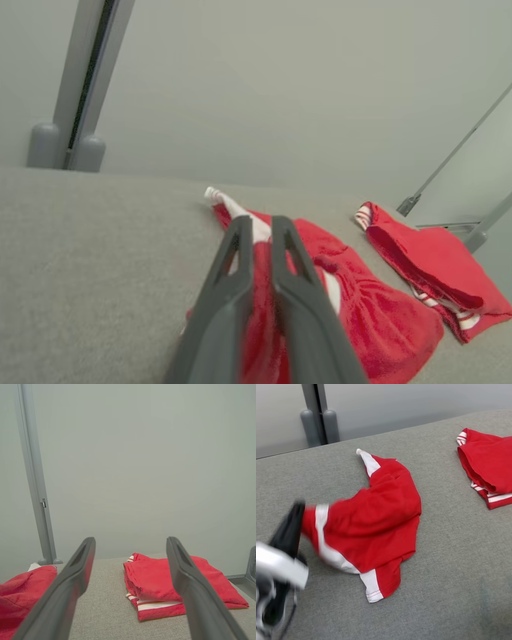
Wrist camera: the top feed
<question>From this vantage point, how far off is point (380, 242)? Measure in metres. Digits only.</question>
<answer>0.467</answer>
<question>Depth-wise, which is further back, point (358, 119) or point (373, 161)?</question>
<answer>point (373, 161)</answer>
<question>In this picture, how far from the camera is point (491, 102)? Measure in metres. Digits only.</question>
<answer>1.077</answer>
